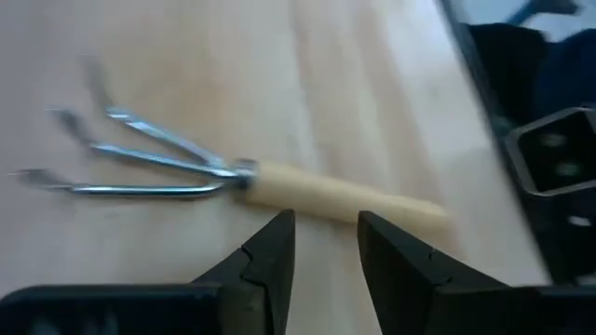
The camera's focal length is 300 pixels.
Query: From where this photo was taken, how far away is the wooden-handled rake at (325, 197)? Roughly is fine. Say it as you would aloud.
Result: Twelve centimetres.
